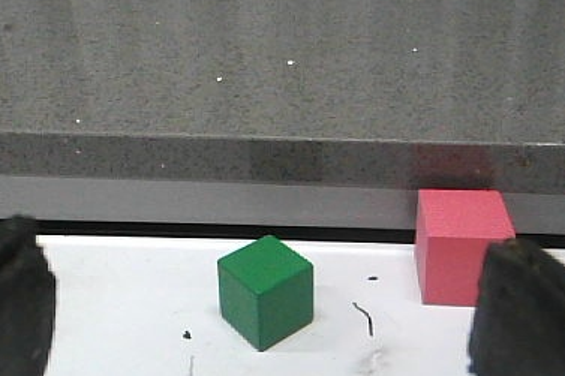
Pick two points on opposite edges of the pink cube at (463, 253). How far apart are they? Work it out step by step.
Actual size ≈ 8.2 cm
Opposite edges: (462, 305), (465, 191)
Apparent size = √((465 - 462)² + (305 - 191)²) = 114 px
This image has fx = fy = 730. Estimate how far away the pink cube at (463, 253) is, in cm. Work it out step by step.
Distance from the camera = focal length · actual size / apparent size = 730 · 8.2 / 114 = 52.5 cm
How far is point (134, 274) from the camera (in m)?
0.565
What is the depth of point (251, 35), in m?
0.768
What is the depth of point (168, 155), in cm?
57.7
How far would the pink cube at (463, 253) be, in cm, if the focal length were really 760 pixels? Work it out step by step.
Distance from the camera = focal length · actual size / apparent size = 760 · 8.2 / 114 = 54.7 cm
